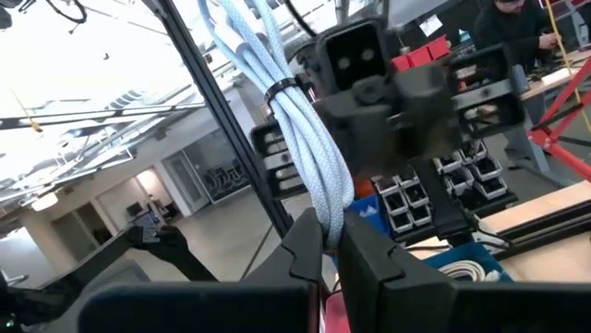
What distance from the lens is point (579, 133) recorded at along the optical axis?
2.721m

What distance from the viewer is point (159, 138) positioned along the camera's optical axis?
5051 millimetres

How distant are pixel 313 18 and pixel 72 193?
4670mm

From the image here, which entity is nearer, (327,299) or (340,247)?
(340,247)

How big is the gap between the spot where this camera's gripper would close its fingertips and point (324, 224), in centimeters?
1.9

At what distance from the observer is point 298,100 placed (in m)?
0.098

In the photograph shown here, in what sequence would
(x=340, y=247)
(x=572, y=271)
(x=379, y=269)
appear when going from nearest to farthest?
(x=379, y=269)
(x=340, y=247)
(x=572, y=271)

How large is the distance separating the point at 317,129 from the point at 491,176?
242.4cm

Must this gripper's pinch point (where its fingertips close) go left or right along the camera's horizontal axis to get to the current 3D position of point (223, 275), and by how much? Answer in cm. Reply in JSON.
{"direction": "left", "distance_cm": 86.4}

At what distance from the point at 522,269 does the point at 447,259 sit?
139 mm

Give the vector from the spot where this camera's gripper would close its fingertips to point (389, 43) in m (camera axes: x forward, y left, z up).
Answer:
(0.107, -0.057, 0.110)

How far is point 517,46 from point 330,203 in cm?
243.2

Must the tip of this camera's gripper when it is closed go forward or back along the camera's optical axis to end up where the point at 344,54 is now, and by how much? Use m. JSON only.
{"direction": "forward", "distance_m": 0.107}

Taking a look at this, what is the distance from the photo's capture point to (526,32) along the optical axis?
6.211 feet

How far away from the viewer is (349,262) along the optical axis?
0.255 ft

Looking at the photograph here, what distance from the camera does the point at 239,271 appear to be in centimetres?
333.3

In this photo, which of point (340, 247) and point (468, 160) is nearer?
point (340, 247)

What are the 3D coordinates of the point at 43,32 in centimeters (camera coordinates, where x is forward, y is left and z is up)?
(258.2, 221.5, 118.4)

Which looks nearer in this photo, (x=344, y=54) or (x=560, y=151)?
(x=344, y=54)

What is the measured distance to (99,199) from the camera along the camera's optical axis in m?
4.825

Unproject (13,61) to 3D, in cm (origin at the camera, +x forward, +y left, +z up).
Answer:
(266.3, 255.5, 96.1)

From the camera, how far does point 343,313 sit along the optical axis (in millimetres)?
722

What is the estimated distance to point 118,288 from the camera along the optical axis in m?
0.035

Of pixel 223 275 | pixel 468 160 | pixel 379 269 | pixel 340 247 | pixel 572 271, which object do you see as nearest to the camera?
pixel 379 269

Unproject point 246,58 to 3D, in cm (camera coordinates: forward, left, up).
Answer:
(10.0, 1.7, 3.7)

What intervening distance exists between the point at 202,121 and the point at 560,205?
510.0cm

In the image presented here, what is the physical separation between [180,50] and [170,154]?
15.872 feet
